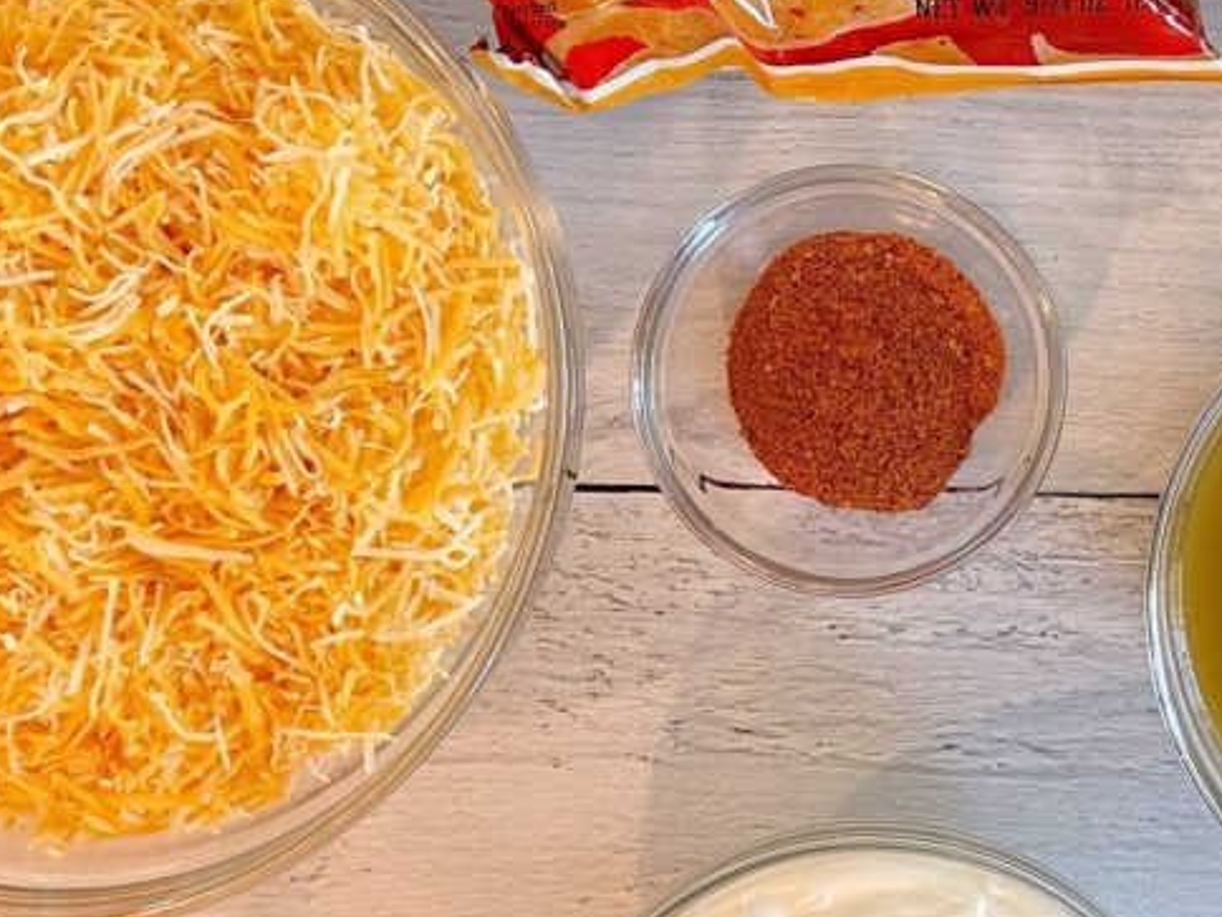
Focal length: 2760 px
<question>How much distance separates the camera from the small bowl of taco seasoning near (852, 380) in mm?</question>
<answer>659 millimeters</answer>
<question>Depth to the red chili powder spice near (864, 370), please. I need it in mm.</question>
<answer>658 millimeters</answer>
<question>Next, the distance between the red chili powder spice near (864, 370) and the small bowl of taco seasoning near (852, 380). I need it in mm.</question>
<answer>4 millimeters</answer>
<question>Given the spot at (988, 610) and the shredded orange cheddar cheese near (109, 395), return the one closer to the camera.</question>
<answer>the shredded orange cheddar cheese near (109, 395)</answer>
